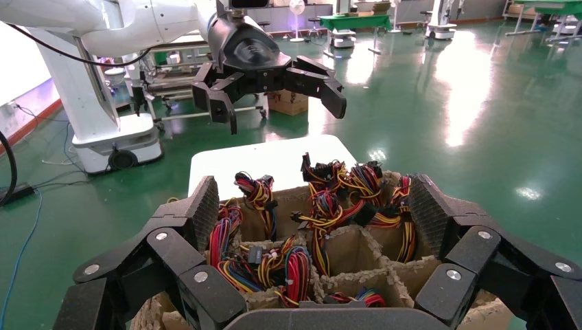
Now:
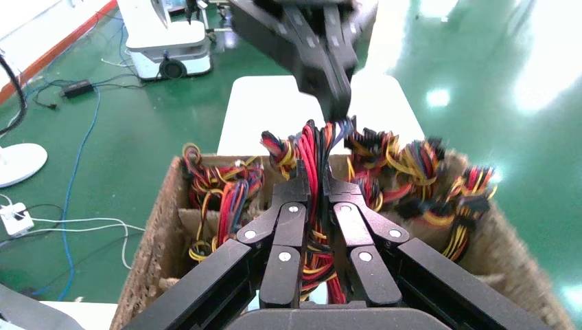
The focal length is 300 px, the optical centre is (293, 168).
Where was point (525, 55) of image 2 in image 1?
[436, 106]
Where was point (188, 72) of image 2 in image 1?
[139, 160]
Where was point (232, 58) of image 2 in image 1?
[181, 143]
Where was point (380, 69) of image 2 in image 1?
[321, 133]
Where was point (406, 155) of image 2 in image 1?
[353, 176]
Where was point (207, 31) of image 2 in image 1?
[155, 121]
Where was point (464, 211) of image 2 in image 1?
[406, 208]
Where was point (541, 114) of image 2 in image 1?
[461, 150]
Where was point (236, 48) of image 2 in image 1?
[184, 133]
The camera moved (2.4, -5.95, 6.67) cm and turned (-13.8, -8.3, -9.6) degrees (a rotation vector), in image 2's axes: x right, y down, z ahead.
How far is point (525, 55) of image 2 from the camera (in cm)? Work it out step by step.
In image 1: (436, 106)
Lens distortion: small
Corrected for the turn = (436, 106) rotated by (13.8, 8.3, 9.6) degrees = (525, 50)
Disparity in y = 50 − 55 = -5 px, too small to triangulate
Estimated depth ≈ 279.6 cm
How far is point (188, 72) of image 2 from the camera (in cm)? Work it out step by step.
In image 1: (139, 160)
Lens distortion: small
Corrected for the turn = (139, 160) rotated by (13.8, 8.3, 9.6) degrees = (194, 67)
Disparity in x = 194 − 188 = 6 px, too small to triangulate
Estimated depth ≈ 245.9 cm
